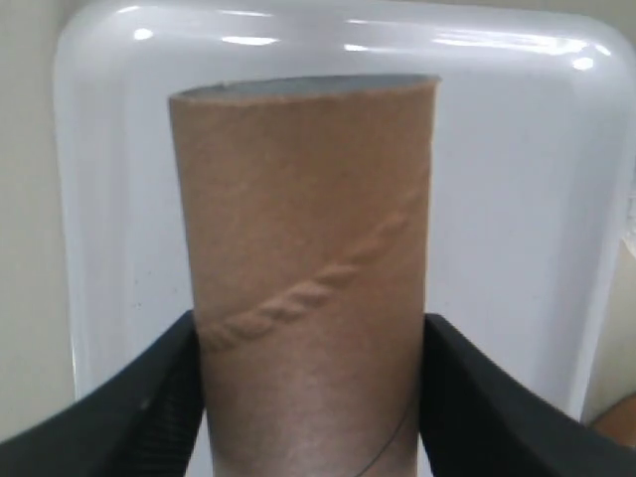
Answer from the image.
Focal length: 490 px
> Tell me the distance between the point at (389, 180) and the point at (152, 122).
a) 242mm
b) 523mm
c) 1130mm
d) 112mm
d) 112mm
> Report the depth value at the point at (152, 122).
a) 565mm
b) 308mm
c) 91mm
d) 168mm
d) 168mm
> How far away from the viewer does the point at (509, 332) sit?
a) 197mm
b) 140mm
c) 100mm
a) 197mm
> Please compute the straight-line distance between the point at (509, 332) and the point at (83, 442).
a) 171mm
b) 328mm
a) 171mm
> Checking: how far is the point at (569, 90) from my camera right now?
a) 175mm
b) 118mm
a) 175mm
